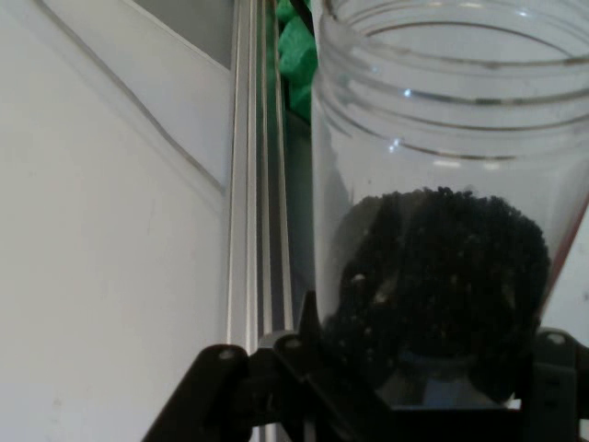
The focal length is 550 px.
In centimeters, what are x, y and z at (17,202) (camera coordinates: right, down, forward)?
(-25.7, -1.7, 52.2)

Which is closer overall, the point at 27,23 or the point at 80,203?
the point at 80,203

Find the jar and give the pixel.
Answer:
(441,184)

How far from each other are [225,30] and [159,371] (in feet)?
2.07

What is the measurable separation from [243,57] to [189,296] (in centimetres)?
42.7

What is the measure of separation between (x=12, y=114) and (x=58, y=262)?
0.17 metres

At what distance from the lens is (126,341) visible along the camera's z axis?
1.721 ft

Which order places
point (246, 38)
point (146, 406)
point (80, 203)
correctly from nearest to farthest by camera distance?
point (146, 406)
point (80, 203)
point (246, 38)

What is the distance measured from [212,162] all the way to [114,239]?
0.21m

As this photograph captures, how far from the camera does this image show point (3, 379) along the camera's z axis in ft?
1.43

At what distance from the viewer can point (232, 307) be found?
0.59 meters

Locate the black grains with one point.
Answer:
(437, 276)

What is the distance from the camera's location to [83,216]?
565 millimetres

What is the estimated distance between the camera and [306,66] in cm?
81.3

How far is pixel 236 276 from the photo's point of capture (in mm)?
601

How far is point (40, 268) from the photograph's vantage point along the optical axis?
1.653 feet

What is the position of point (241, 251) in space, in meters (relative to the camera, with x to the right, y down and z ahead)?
(-0.059, 0.035, 0.614)

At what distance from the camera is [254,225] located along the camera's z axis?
62.1 cm

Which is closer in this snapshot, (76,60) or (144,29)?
(76,60)
